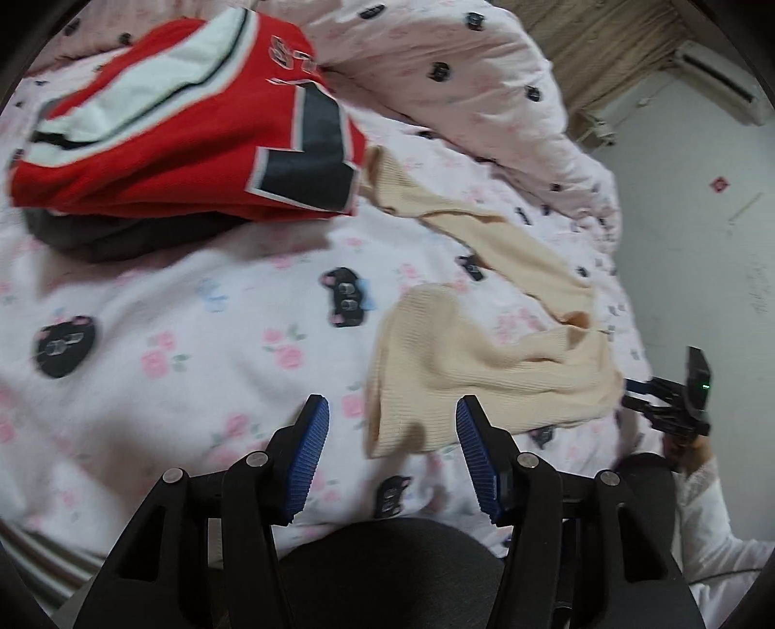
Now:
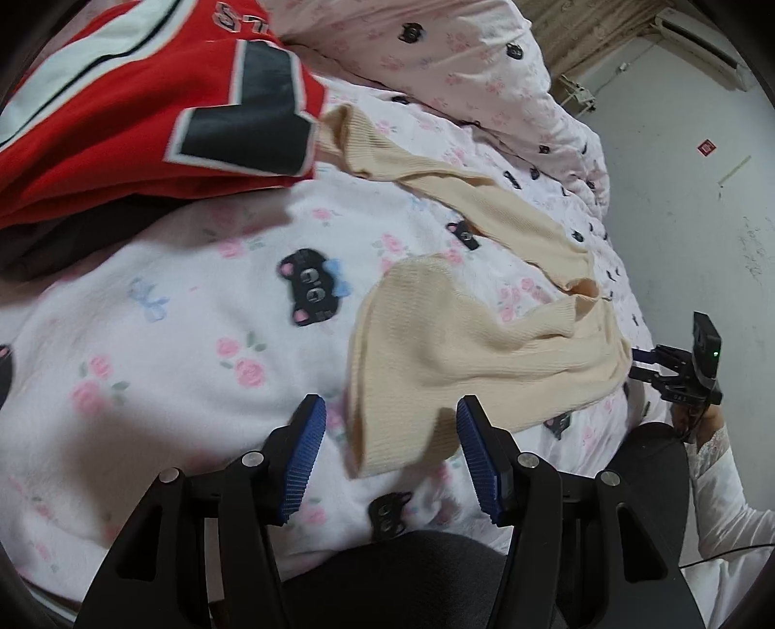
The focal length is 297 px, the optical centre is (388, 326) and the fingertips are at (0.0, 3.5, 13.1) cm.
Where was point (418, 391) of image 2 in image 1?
[424, 391]
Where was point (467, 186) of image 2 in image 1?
[478, 223]
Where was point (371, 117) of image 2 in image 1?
[400, 156]
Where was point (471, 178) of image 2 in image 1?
[483, 216]
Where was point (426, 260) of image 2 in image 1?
[436, 287]
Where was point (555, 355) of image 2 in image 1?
[544, 376]
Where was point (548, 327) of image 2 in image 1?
[538, 352]
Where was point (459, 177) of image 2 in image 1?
[472, 215]
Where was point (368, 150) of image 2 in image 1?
[396, 188]
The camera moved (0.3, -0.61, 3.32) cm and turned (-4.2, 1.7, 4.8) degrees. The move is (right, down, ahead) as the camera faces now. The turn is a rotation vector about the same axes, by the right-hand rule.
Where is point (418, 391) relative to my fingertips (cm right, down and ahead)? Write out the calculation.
Match in image 1: (424, 391)
Lens distortion: small
With the camera's turn undone = (424, 391) rotated by (4.2, -1.7, -4.8) degrees = (419, 366)
Parallax in y = 366 − 391 = -25 px
Pixels from centre = 366 − 326 = 40 px
Depth = (focal length × move down − pixels from centre × move ahead) / parallax = (297 × (-0.61) − 40 × 3.32) / (-25) = (-181.17 − 132.8) / (-25) = -313.97 / (-25) = 12.6 cm
Right of the camera = (x − centre x) × depth / focal length = (418 − 388) × 12.6 / 297 = 1.3 cm
Down from the camera = (y − centre y) × depth / focal length = (391 − 326) × 12.6 / 297 = 2.8 cm
From the fingertips = (right, down, depth) − fingertips = (1.3, 2.8, 12.6) − (0.0, 3.5, 13.1) = (1.3, -0.7, -0.5) cm
Between the fingers? yes
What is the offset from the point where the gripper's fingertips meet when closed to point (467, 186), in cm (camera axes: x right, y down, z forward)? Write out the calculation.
Match in image 1: (478, 223)
Lens distortion: too large to triangulate
Depth ≈ 22.6 cm
Right of the camera ≈ 6.6 cm
Down from the camera ≈ -11.9 cm
From the fingertips = (right, down, depth) − fingertips = (6.6, -11.9, 22.6) − (0.0, 3.5, 13.1) = (6.6, -15.4, 9.5) cm
Between the fingers? no
